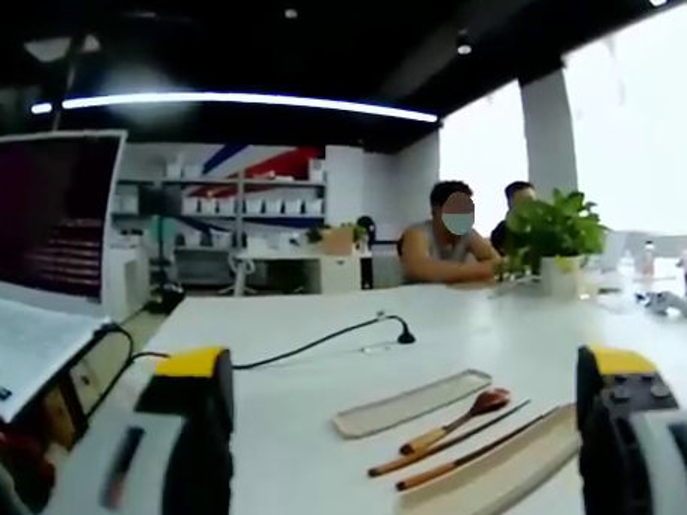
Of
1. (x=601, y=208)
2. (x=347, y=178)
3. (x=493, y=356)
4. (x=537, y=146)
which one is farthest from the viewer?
(x=347, y=178)

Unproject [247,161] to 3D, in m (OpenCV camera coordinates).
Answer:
(-1.651, -1.524, 4.953)

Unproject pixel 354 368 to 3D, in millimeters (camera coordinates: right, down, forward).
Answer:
(13, 188, 514)

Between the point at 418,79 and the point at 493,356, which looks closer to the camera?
the point at 493,356

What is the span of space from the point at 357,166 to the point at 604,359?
5.638m

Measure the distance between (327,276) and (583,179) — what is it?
100.21 inches

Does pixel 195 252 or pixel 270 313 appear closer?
pixel 270 313

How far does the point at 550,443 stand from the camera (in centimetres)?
23.4

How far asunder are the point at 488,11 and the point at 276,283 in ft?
12.117

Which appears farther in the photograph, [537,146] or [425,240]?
[537,146]

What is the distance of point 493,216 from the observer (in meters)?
3.354

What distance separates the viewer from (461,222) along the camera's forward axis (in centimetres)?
142.0

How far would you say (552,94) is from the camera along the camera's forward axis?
2237mm

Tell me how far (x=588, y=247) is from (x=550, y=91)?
94.71 inches

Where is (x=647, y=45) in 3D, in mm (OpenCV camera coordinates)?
(2304, -1601, 1131)

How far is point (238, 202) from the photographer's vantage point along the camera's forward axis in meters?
4.765

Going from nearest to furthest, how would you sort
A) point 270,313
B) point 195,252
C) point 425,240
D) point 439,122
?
point 270,313
point 425,240
point 439,122
point 195,252

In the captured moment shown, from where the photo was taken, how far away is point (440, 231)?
1504 mm

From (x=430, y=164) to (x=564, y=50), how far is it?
2788 mm

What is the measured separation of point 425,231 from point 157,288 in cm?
366.8

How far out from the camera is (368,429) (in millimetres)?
327

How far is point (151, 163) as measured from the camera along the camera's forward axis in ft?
14.340

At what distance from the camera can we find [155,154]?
438.8cm
